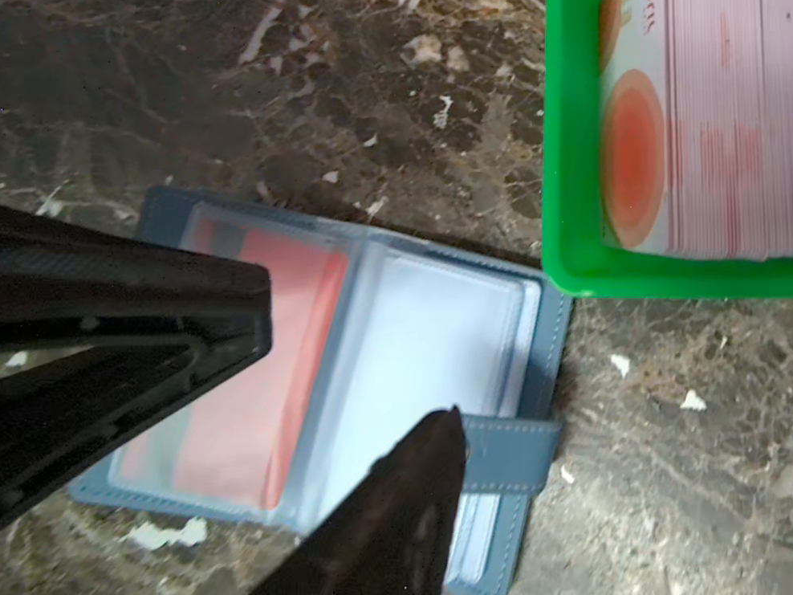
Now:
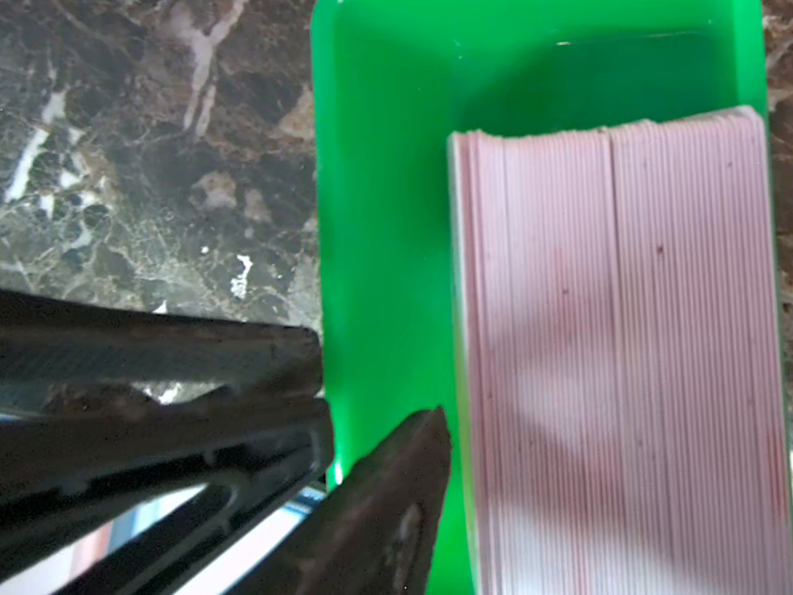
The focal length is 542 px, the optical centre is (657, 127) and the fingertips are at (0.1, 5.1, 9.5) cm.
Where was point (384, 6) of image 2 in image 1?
out of view
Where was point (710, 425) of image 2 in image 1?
out of view
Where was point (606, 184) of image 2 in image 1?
out of view
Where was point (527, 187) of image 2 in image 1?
out of view
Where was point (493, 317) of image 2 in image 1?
[680, 56]
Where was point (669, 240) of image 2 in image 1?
out of view
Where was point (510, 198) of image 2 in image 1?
out of view
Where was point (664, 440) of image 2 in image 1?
[789, 131]
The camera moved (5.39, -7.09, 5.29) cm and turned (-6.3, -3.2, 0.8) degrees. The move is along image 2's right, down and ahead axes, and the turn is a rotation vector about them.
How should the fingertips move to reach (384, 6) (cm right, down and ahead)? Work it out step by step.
In image 1: out of view, so can't triangulate
Depth by eye ≈ 11.8 cm
Right of the camera ≈ -6.0 cm
Down from the camera ≈ -2.4 cm
Offset = (right, down, depth) - fingertips = (-6.0, -2.4, 11.8) - (0.1, 5.1, 9.5) = (-6.1, -7.5, 2.3) cm
Would the fingertips close on that exact spot? no
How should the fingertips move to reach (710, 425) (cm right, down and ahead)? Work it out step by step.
In image 1: out of view, so can't triangulate
Depth by eye ≈ 9.6 cm
Right of the camera ≈ 0.9 cm
Down from the camera ≈ 4.9 cm
Offset = (right, down, depth) - fingertips = (0.9, 4.9, 9.6) - (0.1, 5.1, 9.5) = (0.8, -0.2, 0.1) cm
Would the fingertips close on that exact spot? yes
